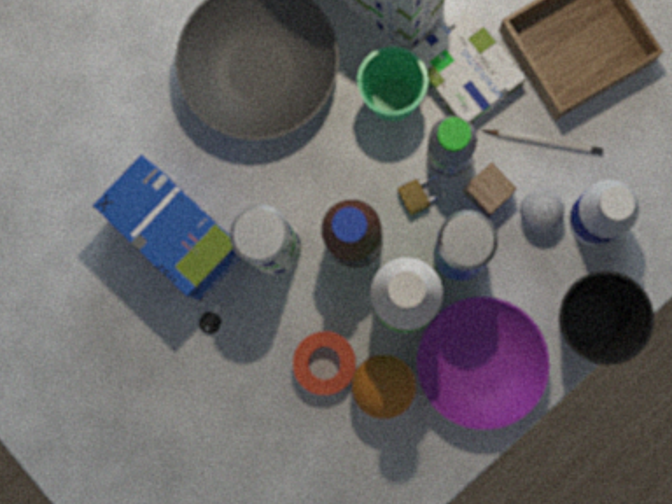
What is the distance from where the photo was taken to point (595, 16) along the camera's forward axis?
1.13 metres

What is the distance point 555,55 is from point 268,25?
293 mm

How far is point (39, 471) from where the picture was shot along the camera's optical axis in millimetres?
1116

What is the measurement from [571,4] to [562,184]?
185 mm

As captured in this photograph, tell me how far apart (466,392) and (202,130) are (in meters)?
0.37

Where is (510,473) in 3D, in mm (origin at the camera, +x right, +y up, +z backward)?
(289, -366, -1868)

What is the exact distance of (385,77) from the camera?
3.686 ft

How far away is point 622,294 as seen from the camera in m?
1.05

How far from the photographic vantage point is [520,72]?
1098mm

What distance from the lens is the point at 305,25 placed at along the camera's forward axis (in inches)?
44.39

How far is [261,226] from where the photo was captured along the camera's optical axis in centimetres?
99.2

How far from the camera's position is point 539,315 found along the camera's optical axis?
1.10 m

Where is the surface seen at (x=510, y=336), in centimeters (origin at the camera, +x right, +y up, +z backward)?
(17.0, -8.3, -109.7)

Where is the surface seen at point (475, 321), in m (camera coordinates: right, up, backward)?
(0.136, -0.067, -1.098)

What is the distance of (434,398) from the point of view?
107.6 cm
